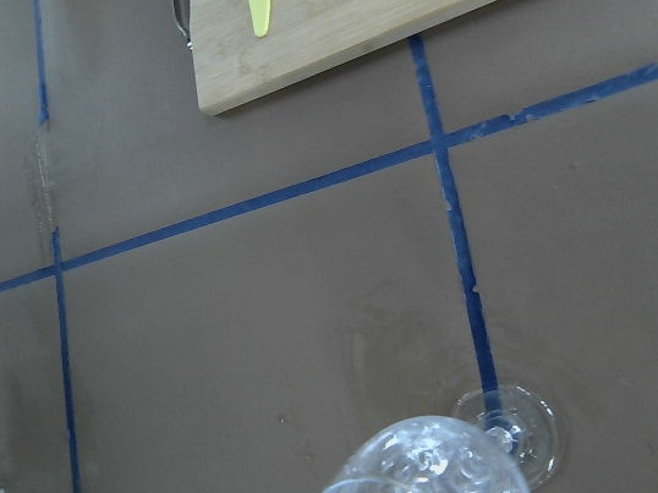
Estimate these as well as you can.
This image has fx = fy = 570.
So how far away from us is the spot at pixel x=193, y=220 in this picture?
19.3 inches
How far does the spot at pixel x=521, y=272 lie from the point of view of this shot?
14.1 inches
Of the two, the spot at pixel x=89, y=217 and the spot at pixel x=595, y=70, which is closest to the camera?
The spot at pixel x=595, y=70
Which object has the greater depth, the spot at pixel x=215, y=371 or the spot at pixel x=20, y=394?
The spot at pixel x=20, y=394
